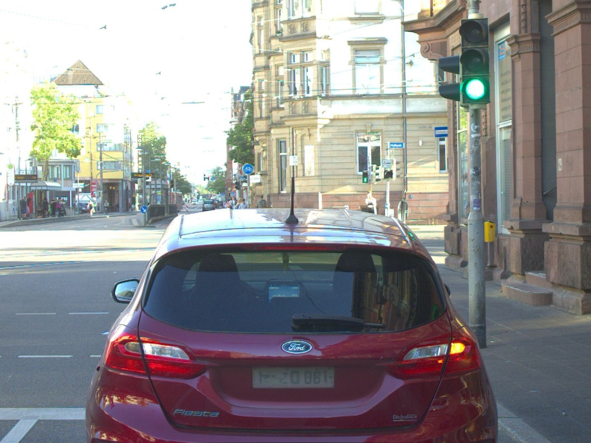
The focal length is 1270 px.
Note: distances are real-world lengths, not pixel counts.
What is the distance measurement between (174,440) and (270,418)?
36 centimetres

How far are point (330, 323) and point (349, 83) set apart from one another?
58272 millimetres

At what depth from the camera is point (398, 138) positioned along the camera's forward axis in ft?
205

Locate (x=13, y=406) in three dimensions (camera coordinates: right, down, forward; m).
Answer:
(-2.09, 1.36, 9.37)

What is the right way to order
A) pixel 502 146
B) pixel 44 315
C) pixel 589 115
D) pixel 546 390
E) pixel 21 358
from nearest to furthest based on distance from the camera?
1. pixel 546 390
2. pixel 21 358
3. pixel 589 115
4. pixel 44 315
5. pixel 502 146

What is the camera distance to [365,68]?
6247 cm

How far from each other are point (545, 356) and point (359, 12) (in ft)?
171

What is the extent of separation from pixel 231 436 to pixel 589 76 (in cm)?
1057

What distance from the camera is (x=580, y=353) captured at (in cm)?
1173

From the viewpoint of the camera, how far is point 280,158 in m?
77.3

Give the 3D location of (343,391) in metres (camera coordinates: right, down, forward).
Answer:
(0.18, 0.62, 4.66)

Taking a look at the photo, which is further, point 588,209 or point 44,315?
point 44,315

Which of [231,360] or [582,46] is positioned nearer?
[231,360]

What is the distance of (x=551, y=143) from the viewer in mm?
17092

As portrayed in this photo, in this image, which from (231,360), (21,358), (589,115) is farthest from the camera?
(589,115)

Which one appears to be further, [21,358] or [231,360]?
[21,358]

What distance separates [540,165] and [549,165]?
12 centimetres

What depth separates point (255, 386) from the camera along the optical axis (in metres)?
4.71

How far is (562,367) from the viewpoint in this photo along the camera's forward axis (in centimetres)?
1080

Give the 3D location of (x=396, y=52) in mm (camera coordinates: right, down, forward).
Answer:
(4992, -8266, 62270)

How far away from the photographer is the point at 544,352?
39.2 ft

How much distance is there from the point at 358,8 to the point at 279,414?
58.9 meters

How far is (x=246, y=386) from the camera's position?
4.71 metres
